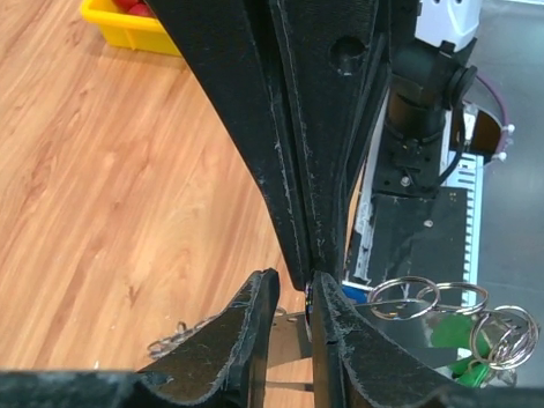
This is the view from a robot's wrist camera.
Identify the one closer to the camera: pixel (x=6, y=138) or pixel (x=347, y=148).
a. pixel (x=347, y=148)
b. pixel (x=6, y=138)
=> a.
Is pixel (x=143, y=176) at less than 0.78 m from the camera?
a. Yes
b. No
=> a.
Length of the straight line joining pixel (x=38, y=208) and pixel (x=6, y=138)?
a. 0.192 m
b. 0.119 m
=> b.
